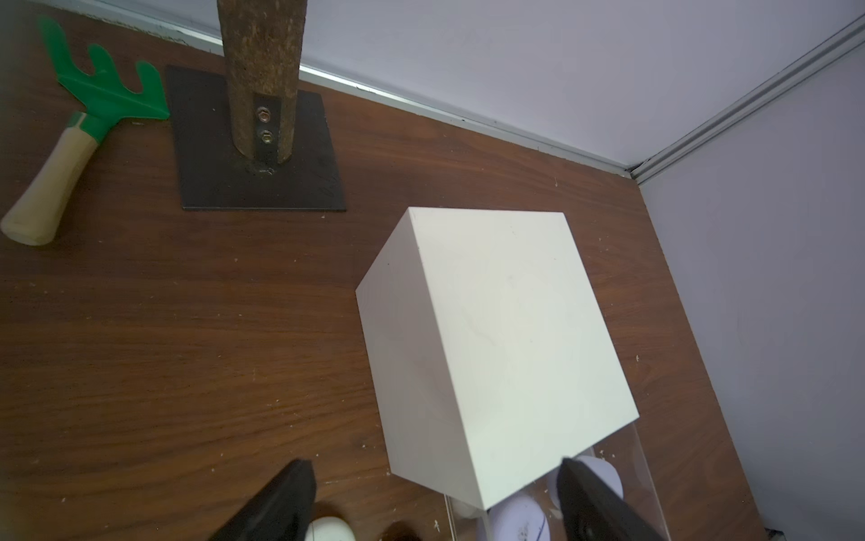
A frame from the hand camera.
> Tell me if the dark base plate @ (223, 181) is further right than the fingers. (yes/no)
no
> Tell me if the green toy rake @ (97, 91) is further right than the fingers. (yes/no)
no
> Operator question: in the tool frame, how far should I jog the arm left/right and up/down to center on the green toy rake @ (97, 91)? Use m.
left 0.278 m and up 0.112 m
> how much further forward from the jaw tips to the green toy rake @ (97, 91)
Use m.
0.233 m
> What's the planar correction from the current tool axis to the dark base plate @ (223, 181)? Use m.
left 0.195 m and up 0.044 m
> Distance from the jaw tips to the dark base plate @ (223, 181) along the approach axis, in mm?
233 mm
